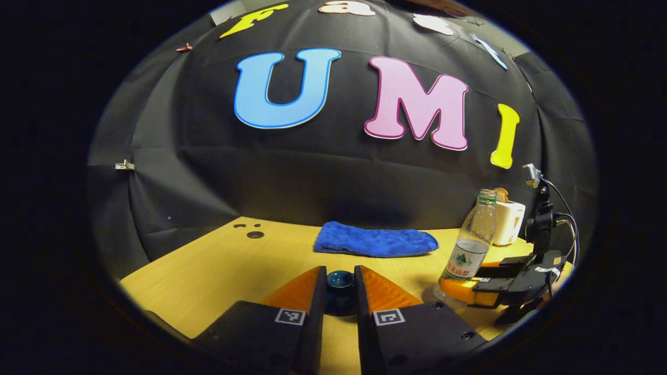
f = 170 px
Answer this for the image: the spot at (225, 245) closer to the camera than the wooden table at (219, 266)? nope
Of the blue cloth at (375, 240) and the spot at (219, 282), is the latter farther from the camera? nope
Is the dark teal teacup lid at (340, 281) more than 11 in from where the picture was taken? nope
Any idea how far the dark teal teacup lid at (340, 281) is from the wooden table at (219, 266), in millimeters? About 298 mm.
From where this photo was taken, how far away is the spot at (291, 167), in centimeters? The spot at (291, 167) sits about 46.2 cm away.
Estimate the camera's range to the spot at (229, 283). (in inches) Depth: 8.4 in.
